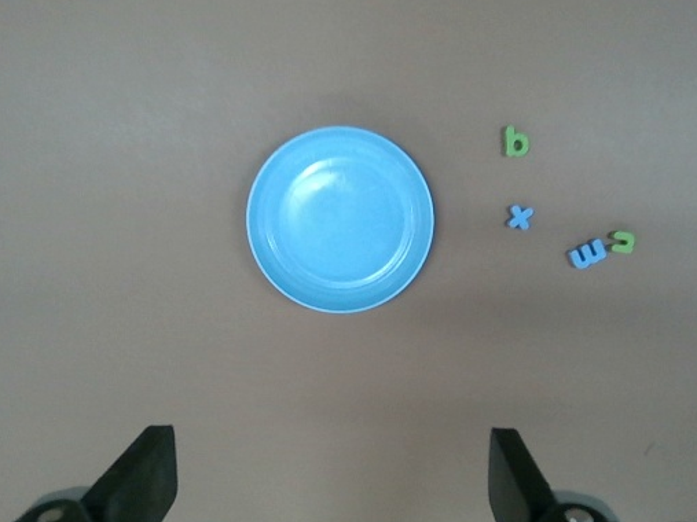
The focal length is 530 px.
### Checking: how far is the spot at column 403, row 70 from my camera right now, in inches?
22.2

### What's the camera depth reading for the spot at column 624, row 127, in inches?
22.5

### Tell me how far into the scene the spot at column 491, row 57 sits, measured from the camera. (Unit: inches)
22.1

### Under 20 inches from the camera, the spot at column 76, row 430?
nope

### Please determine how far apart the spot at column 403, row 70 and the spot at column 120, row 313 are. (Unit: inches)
16.4

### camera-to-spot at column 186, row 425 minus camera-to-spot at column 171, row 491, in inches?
19.2

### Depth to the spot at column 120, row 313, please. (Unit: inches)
24.2

